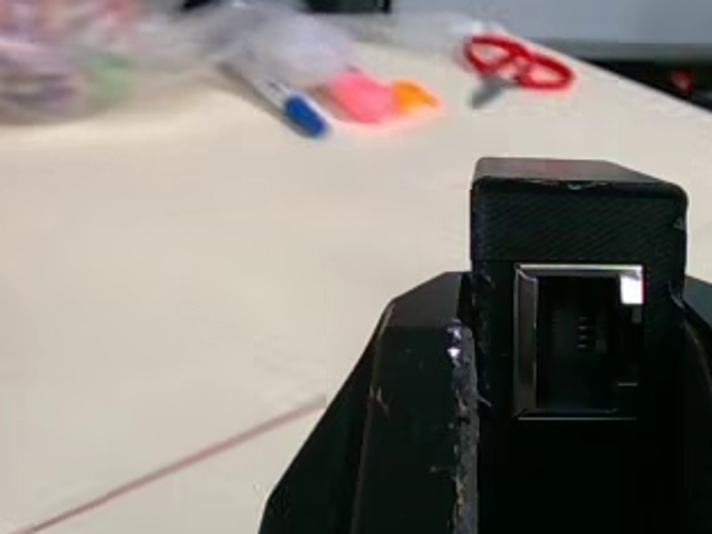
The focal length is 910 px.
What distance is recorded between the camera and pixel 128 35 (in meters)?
0.44

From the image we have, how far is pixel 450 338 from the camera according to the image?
0.08 meters

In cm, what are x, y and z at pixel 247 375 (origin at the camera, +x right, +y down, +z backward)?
(-3.2, 3.3, -27.9)

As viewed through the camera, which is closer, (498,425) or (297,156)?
(498,425)

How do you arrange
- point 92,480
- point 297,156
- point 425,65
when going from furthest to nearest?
point 425,65 > point 297,156 > point 92,480

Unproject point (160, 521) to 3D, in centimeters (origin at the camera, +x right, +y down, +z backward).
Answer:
(-4.5, 6.0, -22.1)

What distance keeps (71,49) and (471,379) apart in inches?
15.20

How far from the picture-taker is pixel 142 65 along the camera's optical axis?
0.46 m

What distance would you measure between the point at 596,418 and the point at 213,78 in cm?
47.8

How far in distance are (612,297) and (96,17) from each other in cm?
38.7

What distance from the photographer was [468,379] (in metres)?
0.07

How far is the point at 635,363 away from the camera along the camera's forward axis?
0.08m

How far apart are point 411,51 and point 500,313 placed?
615mm

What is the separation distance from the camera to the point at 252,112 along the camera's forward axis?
493 millimetres

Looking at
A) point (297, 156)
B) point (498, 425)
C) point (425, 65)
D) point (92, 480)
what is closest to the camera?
point (498, 425)

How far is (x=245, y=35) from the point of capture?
0.53 meters

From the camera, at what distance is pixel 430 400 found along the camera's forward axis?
7.0cm

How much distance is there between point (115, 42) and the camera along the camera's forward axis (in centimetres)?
43.7

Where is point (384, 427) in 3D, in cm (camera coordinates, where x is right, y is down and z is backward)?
(0.2, 1.2, -6.8)

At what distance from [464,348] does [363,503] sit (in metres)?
0.02

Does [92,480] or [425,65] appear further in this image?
[425,65]
